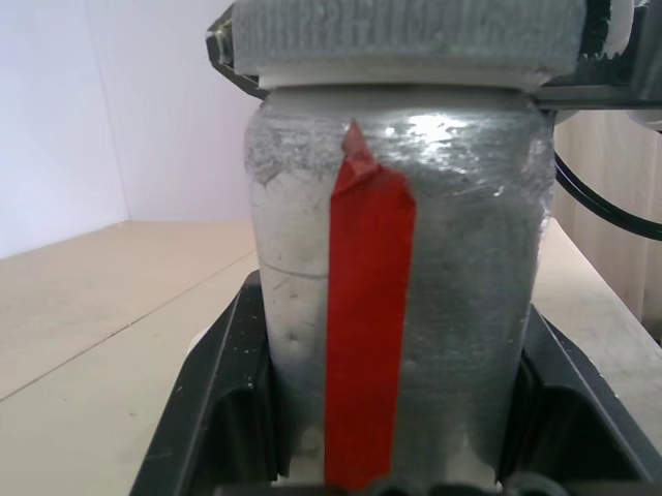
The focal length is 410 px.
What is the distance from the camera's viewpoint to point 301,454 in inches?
2.52

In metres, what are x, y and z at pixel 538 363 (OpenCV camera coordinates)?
(0.031, 0.018, 0.062)

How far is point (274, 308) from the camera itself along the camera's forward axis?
2.39 inches

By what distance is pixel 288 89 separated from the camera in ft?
0.200

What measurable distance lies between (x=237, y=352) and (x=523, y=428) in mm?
46

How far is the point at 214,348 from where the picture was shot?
6.3 centimetres

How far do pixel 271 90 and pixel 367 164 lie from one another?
20 mm

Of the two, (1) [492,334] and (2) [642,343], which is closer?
(1) [492,334]

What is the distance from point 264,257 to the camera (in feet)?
0.200

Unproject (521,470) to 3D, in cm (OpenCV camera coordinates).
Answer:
(3.0, 3.6, 6.3)

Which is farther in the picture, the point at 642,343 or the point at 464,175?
the point at 642,343

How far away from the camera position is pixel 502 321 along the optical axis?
57 mm

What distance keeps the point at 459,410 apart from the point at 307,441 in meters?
0.024

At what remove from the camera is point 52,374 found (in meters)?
0.291

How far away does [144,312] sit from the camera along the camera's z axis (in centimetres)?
38.3

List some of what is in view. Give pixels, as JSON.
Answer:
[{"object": "silvery-grey jar", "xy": [397, 300]}]

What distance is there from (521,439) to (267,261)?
0.048 m
